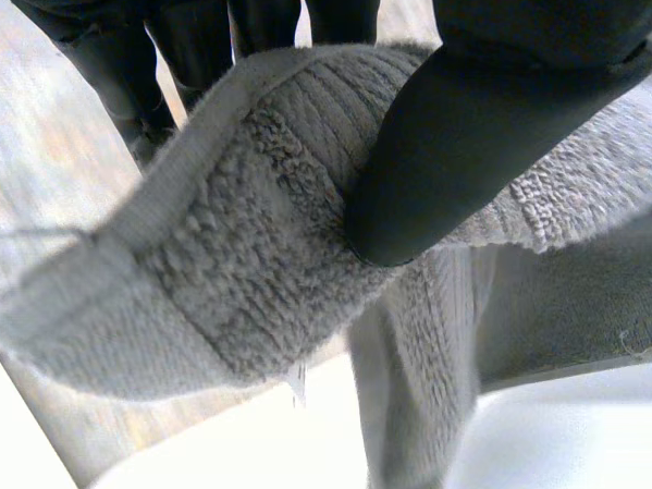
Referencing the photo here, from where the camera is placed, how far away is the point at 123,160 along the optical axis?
1.741ft

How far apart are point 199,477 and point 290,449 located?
0.112 metres

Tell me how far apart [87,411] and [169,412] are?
10.3cm

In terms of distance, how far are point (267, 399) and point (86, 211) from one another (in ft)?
1.115

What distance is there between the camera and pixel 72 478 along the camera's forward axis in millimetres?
544

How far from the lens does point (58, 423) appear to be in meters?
0.549

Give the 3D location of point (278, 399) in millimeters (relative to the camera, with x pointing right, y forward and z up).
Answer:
(-65, 577, -210)

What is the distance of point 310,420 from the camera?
0.502 meters

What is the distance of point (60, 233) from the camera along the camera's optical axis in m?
0.527

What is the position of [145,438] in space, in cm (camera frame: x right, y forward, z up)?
(-24.7, 57.7, -26.5)

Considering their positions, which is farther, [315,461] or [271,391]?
[271,391]

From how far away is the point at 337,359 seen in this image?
2.021 ft

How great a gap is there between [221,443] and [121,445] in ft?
0.509

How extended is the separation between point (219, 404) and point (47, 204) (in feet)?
1.123

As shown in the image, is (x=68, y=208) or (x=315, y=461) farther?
(x=68, y=208)

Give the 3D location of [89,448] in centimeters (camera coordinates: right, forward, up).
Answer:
(-31.5, 56.2, -27.2)

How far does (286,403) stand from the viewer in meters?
0.559

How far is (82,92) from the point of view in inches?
20.30

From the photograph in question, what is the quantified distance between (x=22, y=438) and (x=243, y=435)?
0.256 m

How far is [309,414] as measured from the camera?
0.513 meters
